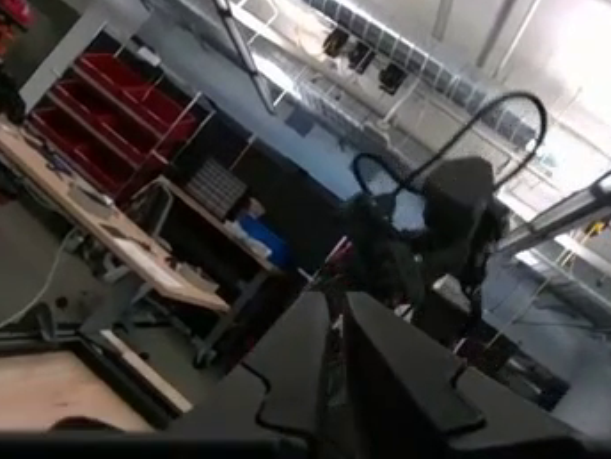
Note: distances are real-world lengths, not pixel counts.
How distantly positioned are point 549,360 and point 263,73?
11.023 feet

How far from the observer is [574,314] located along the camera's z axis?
15.565 feet

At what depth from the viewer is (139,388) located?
31.79 inches

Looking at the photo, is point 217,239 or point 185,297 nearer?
point 185,297

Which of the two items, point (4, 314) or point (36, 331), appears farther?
point (4, 314)

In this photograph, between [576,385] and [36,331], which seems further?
[576,385]

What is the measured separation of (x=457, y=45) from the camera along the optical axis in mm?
3728

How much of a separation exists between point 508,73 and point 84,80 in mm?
3498

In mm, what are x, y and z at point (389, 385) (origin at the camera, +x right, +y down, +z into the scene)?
(11, 20, 75)

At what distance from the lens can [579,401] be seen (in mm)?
4593

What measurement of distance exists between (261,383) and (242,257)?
14.599ft

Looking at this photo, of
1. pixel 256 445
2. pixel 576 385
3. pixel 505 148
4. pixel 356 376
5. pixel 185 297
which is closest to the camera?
pixel 256 445

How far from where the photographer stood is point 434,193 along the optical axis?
1.870 feet

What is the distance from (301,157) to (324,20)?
3.802ft

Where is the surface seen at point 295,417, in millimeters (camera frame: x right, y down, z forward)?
(-1, 20, 61)

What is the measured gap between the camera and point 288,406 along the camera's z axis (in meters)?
0.064

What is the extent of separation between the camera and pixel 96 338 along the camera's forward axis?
2.804ft

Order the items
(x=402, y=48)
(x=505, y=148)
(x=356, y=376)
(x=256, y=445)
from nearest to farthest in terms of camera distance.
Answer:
1. (x=256, y=445)
2. (x=356, y=376)
3. (x=402, y=48)
4. (x=505, y=148)

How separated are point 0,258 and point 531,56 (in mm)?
3466

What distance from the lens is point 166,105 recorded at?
4.920 m

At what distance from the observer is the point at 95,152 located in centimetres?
482.3

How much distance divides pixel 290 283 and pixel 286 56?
1.892 meters

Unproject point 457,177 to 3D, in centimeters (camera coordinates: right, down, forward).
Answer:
(15.1, -5.2, 58.0)
